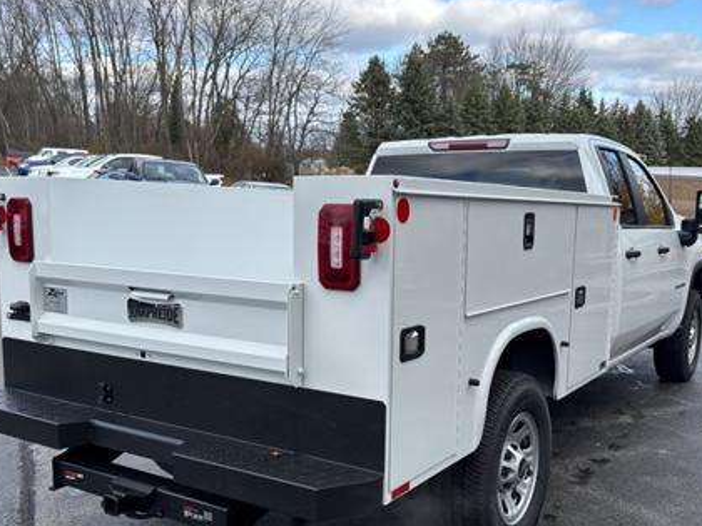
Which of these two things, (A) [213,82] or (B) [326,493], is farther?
(A) [213,82]

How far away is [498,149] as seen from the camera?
205 inches

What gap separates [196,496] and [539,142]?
10.7 ft

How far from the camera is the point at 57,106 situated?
63.6 meters

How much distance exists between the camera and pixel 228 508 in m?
2.88

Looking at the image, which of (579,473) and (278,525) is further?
(579,473)

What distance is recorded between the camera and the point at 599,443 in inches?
215

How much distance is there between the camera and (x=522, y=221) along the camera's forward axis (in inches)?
138

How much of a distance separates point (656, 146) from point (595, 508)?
62909mm

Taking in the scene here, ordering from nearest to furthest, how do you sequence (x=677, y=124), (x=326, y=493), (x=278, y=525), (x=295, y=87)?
1. (x=326, y=493)
2. (x=278, y=525)
3. (x=295, y=87)
4. (x=677, y=124)

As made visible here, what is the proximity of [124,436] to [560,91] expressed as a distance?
218 feet

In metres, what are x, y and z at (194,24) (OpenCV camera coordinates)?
(-10.71, -16.37, 55.29)

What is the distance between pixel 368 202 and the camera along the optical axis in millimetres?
2594

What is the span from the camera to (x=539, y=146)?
16.7ft

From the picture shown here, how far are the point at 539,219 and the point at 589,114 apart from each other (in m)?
55.5

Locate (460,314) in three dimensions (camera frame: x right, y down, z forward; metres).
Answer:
(0.43, 0.21, 3.06)

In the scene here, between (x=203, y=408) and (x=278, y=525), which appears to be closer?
(x=203, y=408)

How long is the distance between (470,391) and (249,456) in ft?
3.11

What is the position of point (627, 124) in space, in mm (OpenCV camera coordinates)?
(21028, -10512, 59481)

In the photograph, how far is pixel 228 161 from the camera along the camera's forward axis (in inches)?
2039

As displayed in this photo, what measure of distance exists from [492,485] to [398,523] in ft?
3.14

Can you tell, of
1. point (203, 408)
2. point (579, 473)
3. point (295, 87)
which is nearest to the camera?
point (203, 408)

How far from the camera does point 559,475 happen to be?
4.83 meters
